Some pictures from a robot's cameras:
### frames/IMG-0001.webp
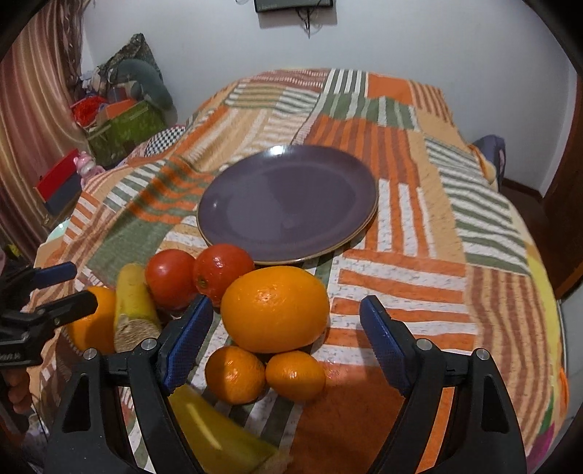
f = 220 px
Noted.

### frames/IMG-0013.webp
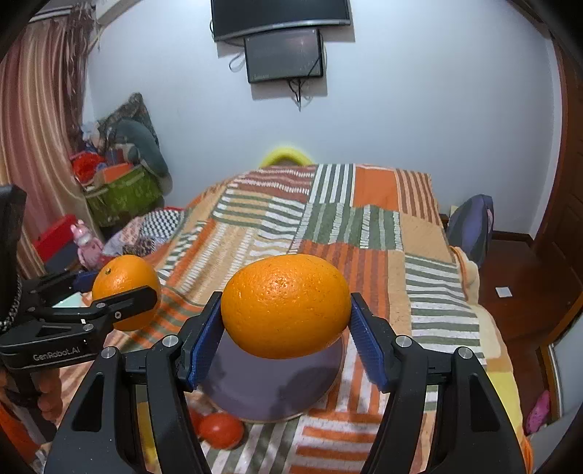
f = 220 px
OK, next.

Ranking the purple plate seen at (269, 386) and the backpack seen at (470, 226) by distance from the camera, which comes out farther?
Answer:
backpack
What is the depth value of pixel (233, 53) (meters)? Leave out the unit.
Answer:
0.906
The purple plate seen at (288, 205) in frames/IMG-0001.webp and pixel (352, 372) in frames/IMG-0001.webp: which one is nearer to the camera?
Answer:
pixel (352, 372) in frames/IMG-0001.webp
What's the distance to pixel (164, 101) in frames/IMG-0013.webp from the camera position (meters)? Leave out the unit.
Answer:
1.123
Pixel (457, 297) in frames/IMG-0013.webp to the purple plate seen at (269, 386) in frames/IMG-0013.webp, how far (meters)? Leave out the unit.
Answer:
0.328
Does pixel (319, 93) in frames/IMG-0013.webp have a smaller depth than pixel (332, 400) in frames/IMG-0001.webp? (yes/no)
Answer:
No
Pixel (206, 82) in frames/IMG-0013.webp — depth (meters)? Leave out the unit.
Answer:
1.034
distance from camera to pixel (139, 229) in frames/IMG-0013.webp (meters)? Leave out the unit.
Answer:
0.853
